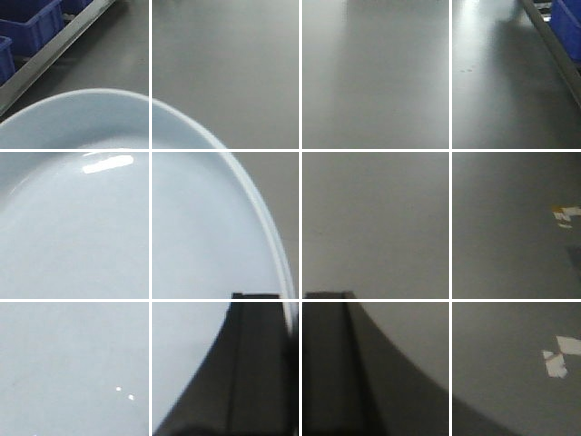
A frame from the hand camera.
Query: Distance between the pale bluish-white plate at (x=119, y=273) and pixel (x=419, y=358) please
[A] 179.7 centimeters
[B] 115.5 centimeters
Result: [B] 115.5 centimeters
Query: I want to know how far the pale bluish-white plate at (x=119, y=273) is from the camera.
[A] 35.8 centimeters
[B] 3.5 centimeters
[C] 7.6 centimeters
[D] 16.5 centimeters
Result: [D] 16.5 centimeters
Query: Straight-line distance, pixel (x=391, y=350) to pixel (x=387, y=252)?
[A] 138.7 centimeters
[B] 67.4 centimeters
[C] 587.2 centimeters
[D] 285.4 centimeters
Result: [A] 138.7 centimeters
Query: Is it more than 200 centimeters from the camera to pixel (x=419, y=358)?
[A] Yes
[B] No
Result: [B] No
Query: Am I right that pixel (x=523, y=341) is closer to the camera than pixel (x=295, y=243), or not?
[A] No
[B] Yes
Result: [B] Yes
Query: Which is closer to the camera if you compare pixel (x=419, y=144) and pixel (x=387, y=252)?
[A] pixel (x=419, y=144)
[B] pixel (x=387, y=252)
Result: [B] pixel (x=387, y=252)
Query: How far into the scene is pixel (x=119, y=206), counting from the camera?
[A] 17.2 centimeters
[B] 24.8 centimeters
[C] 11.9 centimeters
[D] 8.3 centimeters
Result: [A] 17.2 centimeters
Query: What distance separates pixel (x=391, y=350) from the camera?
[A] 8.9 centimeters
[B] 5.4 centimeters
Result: [A] 8.9 centimeters
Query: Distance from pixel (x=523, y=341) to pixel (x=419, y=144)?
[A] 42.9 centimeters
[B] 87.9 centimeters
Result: [B] 87.9 centimeters
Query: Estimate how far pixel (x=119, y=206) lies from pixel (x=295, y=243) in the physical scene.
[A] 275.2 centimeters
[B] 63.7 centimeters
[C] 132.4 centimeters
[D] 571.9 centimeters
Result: [C] 132.4 centimeters
